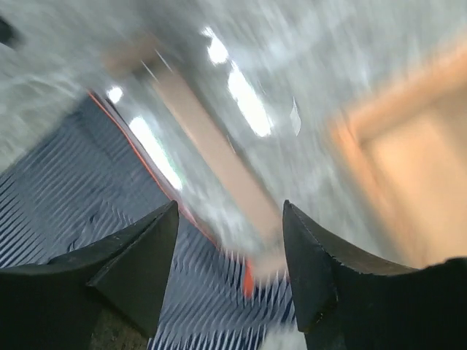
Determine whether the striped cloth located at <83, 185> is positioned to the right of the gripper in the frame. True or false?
false
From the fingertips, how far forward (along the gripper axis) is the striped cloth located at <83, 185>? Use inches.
4.0
